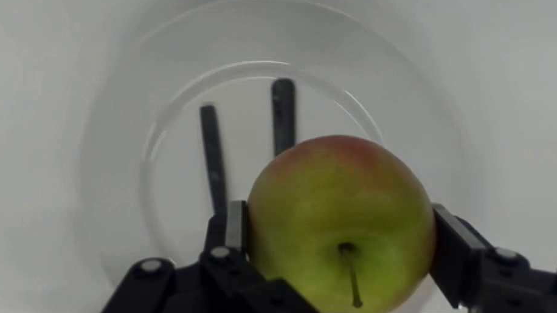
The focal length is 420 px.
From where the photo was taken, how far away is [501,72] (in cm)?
28.4

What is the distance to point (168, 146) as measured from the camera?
0.965ft

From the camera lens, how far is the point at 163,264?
116mm

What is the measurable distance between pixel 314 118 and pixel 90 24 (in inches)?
6.76

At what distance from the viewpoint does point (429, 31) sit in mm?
281

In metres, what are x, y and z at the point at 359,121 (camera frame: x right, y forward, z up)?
(0.054, 0.283, 0.023)

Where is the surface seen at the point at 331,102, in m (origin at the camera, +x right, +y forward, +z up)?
(0.035, 0.283, 0.036)

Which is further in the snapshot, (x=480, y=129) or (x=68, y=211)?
(x=68, y=211)

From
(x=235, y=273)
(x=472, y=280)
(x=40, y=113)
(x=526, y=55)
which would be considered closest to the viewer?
(x=235, y=273)

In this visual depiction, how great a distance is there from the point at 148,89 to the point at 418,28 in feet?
0.609

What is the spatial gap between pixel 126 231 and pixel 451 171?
232 millimetres

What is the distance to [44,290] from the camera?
1.066 feet

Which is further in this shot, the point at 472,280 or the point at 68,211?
the point at 68,211

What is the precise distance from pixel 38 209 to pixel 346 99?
0.250 m

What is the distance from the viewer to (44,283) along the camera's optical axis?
0.324 metres

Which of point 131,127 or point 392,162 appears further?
point 131,127

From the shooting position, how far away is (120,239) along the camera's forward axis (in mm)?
297

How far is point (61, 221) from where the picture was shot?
12.39 inches

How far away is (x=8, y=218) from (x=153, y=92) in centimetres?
16.2

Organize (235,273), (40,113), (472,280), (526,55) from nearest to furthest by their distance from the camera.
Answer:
(235,273) < (472,280) < (526,55) < (40,113)

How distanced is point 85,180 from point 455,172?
0.851 ft

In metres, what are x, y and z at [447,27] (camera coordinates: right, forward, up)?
(0.108, 0.280, 0.083)

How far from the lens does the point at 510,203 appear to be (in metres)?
0.296
